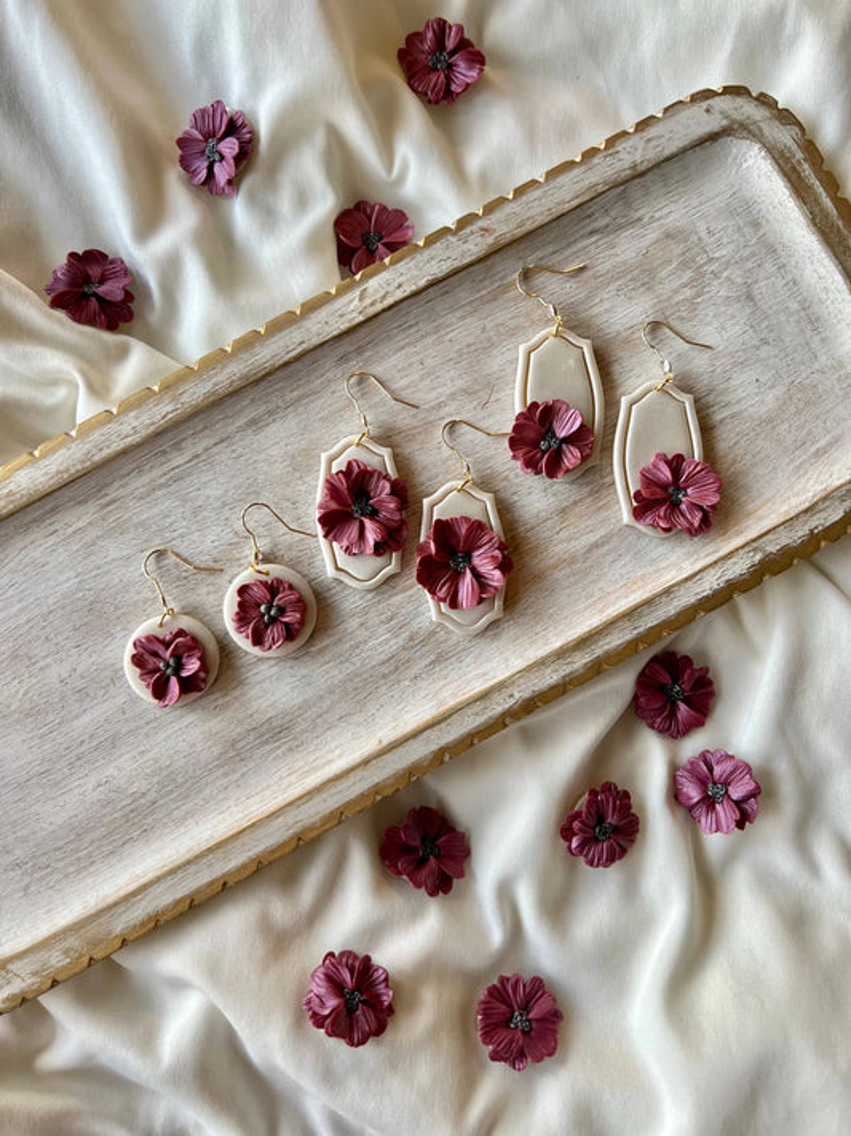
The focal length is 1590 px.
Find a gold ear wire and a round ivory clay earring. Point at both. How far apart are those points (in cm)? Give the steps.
Gold ear wire: pixel (157, 582), depth ≈ 38.3 cm
Round ivory clay earring: pixel (171, 649), depth ≈ 37.6 cm
Offset across the image ≈ 1.6 cm
Depth offset = 38.3 − 37.6 = 0.7 cm
Straight-line distance = √(offset across the image² + depth offset²) = √(1.6² + 0.7²) = 1.7 cm
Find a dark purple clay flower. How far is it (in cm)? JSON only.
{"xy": [214, 147], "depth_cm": 39.8}
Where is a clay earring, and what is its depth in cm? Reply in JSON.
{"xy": [663, 456], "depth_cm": 37.6}
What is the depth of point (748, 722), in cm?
39.5
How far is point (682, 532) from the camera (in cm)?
38.2
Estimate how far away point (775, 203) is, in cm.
38.6
